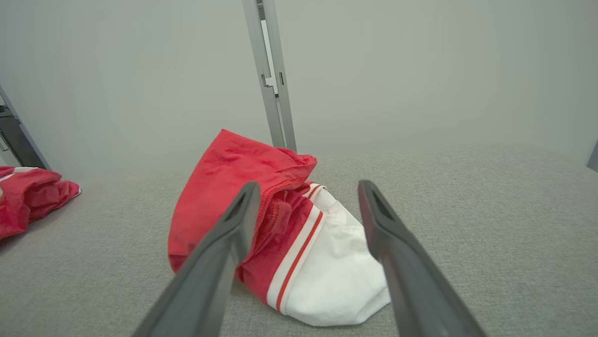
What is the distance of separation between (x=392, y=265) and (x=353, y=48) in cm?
68.9

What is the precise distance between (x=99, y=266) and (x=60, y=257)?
82 millimetres

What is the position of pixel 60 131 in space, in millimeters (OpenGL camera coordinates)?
(-895, 138, -901)

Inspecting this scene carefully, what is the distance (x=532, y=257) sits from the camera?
8.86 inches

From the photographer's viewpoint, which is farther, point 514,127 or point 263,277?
point 514,127

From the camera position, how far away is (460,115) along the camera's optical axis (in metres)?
0.697

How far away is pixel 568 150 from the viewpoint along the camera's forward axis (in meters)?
0.693

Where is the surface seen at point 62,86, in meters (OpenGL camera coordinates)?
(-0.806, 0.281, -0.815)

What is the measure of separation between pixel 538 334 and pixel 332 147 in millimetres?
655

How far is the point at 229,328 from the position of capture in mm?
211

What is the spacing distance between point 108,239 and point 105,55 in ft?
2.289

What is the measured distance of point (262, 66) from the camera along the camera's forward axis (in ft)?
2.331

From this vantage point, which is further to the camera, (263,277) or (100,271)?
(100,271)

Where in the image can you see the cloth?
(308, 184)

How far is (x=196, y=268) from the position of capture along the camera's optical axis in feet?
0.219

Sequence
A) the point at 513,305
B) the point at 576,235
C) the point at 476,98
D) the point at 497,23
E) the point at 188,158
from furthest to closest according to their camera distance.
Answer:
the point at 188,158 → the point at 476,98 → the point at 497,23 → the point at 576,235 → the point at 513,305

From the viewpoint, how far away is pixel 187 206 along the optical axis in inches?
8.64

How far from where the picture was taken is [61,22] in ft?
2.357
